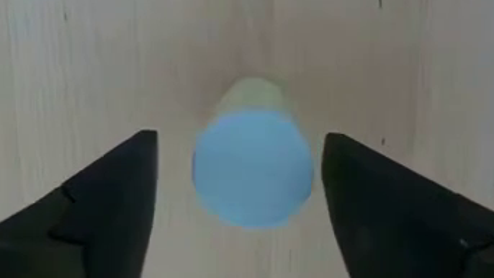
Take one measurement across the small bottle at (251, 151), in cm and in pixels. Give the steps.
Actual size ≈ 2.5 cm
Edges: (193, 151), (310, 151)
Apparent size = 310 − 193 = 117 px
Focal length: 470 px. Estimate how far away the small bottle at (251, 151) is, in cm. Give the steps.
Depth = focal length × actual size ÷ apparent size = 470 × 2.5 ÷ 117 = 10.0 cm
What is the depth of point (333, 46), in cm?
15.3
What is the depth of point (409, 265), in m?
0.07
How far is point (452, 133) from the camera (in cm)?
15.2
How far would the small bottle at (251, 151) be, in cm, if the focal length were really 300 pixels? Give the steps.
Depth = focal length × actual size ÷ apparent size = 300 × 2.5 ÷ 117 = 6.4 cm
